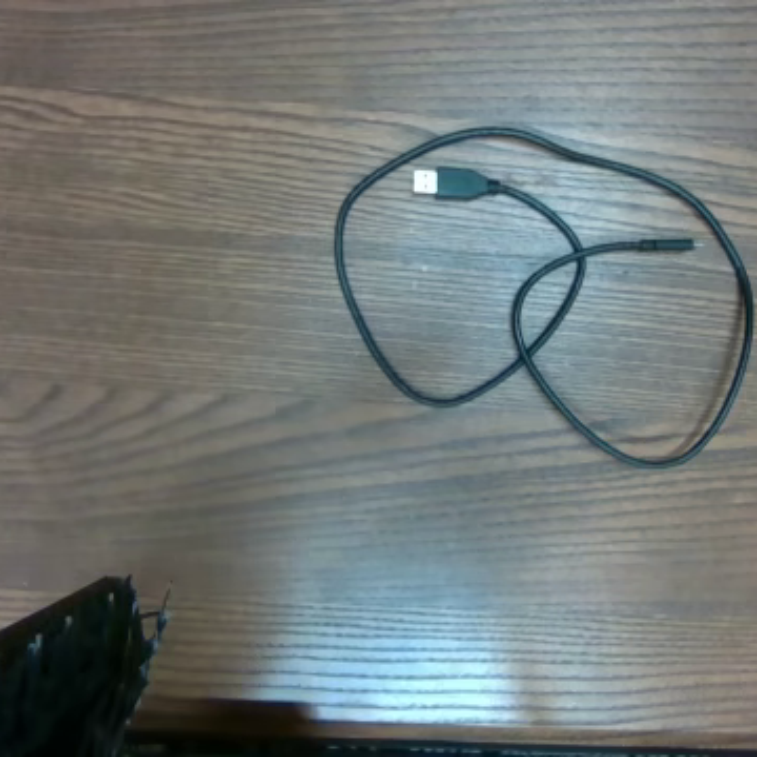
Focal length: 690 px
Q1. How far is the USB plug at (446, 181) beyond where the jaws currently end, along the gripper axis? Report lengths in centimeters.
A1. 31.4

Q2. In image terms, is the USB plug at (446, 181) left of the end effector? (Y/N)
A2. Y

